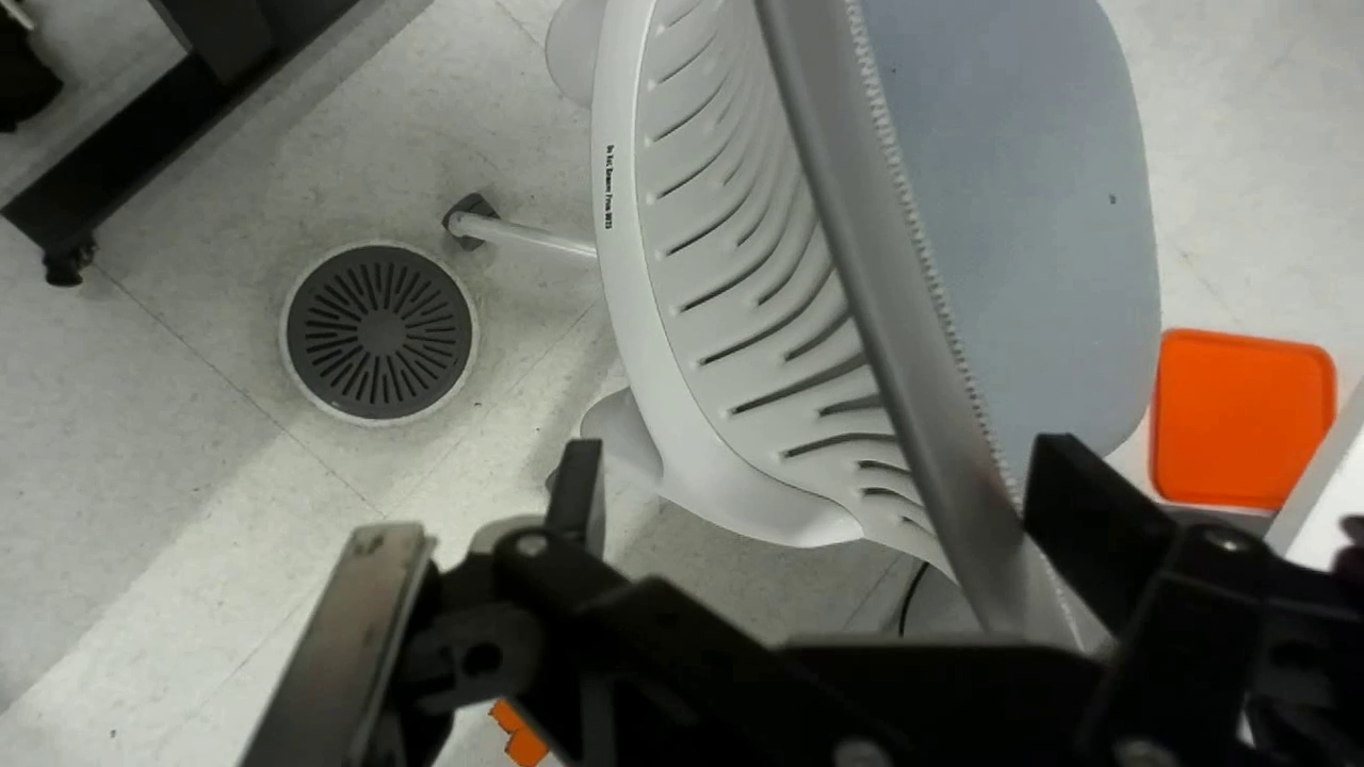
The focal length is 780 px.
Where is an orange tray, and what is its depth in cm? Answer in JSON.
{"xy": [1243, 411], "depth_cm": 140.5}
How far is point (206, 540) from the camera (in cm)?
96.2
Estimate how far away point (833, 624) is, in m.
1.174
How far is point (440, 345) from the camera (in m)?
1.040
